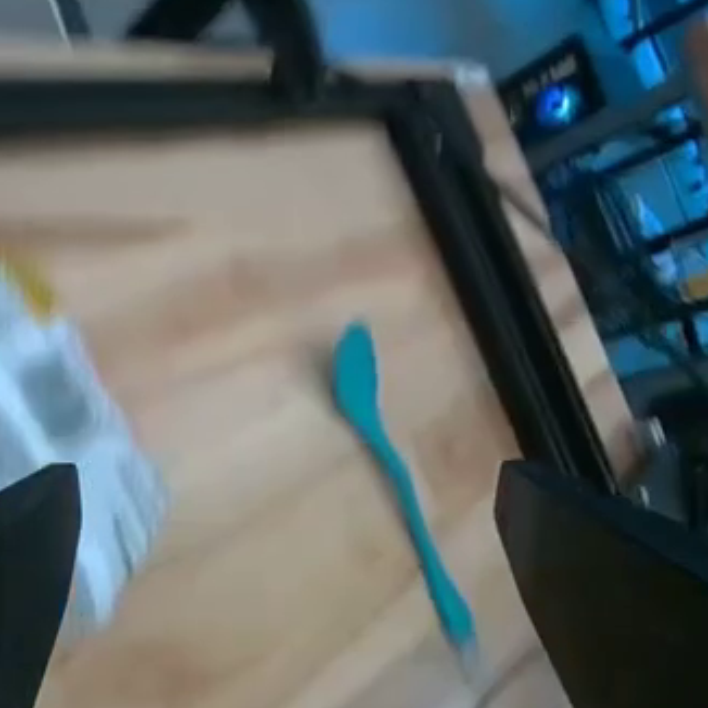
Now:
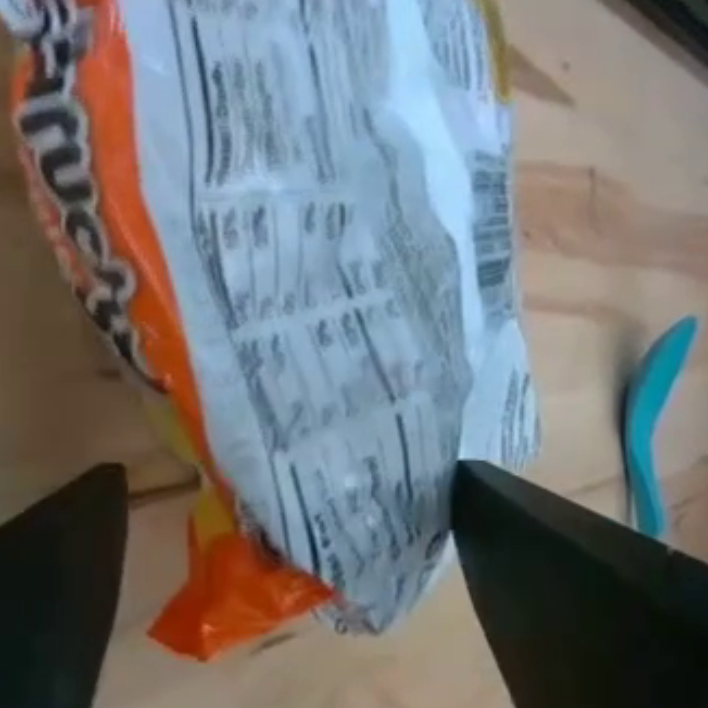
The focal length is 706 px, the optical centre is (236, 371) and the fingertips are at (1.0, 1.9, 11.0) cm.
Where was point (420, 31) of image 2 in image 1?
out of view
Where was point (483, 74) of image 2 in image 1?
[21, 317]
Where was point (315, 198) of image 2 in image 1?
out of view
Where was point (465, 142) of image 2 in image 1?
[12, 364]
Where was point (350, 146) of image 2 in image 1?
out of view
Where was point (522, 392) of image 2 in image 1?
[133, 466]
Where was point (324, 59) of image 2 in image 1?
out of view
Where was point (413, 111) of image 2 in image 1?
out of view
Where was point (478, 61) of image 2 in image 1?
[16, 311]
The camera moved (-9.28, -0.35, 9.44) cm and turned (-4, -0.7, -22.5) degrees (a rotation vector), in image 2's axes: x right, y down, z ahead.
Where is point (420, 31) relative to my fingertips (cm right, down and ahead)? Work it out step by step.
Match in image 1: out of view, so can't triangulate
Depth by eye ≈ 11.2 cm
Right of the camera = (x - centre x) · depth / focal length = (420 - 236) · 11.2 / 706 = 2.9 cm
Down from the camera = (y - centre y) · depth / focal length = (31 - 371) · 11.2 / 706 = -5.4 cm
Offset = (right, down, depth) - fingertips = (2.9, -5.4, 11.2) - (1.0, 1.9, 11.0) = (1.9, -7.3, 0.2) cm
Would closing now pinch that exact spot? no
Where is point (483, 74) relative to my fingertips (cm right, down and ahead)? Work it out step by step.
Match in image 1: (21, 317)
Lens distortion: small
With the camera's turn undone = (21, 317) rotated by (4, 0.7, 22.5) degrees = (75, 191)
Shift in x = 75 - 483 = -408 px
Pixels from centre = 75 - 236 = -161 px
Depth = (focal length · move right - pixels from centre · move ahead) / shift = (706 · (-9.28) - (-161) · 9.44) / (-408) = (-6551.68 - (-1519.84)) / (-408) = -5031.84 / (-408) = 12.3 cm
Right of the camera = (x - centre x) · depth / focal length = (483 - 236) · 12.3 / 706 = 4.3 cm
Down from the camera = (y - centre y) · depth / focal length = (74 - 371) · 12.3 / 706 = -5.2 cm
Offset = (right, down, depth) - fingertips = (4.3, -5.2, 12.3) - (1.0, 1.9, 11.0) = (3.3, -7.1, 1.3) cm
Would closing now pinch that exact spot? no
